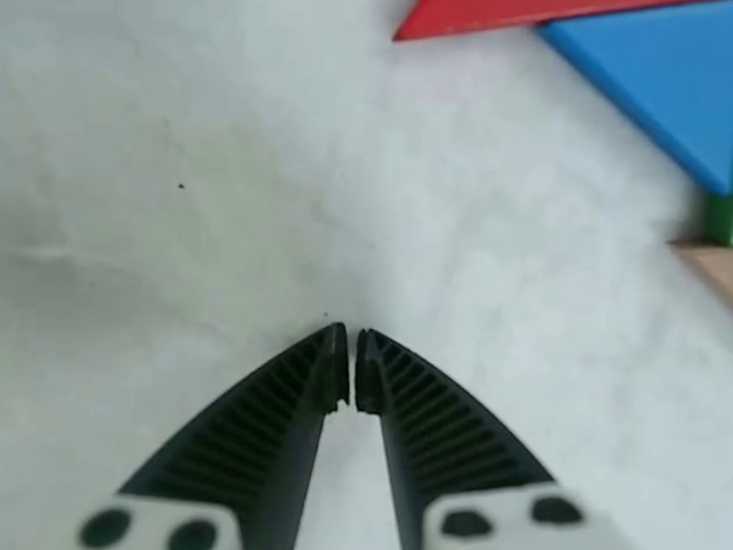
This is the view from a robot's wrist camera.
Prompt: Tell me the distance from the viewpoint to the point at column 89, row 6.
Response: 8.7 cm.

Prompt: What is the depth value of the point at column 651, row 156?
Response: 9.9 cm.

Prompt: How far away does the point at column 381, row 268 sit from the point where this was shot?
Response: 10.6 cm.

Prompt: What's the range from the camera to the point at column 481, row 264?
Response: 10.9 cm.

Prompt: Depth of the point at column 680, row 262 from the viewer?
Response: 10.6 cm.

